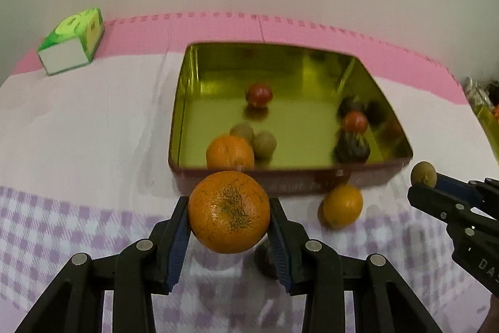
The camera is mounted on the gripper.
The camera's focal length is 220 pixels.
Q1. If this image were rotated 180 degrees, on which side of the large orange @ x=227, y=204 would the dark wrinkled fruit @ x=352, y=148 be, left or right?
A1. Left

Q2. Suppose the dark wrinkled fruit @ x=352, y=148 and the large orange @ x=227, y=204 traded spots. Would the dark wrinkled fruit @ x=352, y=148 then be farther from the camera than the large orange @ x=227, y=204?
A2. No

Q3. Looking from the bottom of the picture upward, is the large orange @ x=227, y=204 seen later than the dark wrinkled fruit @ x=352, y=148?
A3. No

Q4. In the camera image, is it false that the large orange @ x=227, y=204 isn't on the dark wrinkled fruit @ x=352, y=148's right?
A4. No

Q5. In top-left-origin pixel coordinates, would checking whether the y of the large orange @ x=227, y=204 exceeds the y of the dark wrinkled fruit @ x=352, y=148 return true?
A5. Yes

